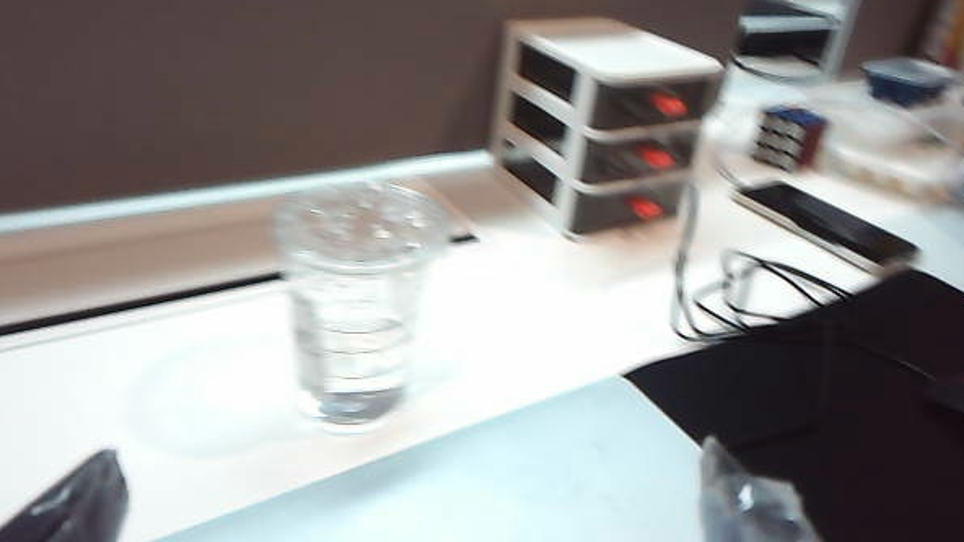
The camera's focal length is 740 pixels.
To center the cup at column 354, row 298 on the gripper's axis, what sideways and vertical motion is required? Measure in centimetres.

To line the gripper up with the cup at column 354, row 298 in its own frame, it should move 5.7 cm to the left and 15.2 cm down.

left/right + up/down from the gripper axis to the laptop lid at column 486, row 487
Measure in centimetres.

You'd move 1.0 cm to the right and 23.0 cm down.

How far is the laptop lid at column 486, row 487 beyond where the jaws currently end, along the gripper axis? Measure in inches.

Estimated 7.1 in.

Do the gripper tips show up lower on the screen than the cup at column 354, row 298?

Yes.

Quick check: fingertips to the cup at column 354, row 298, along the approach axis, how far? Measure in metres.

Approximately 0.229 m.

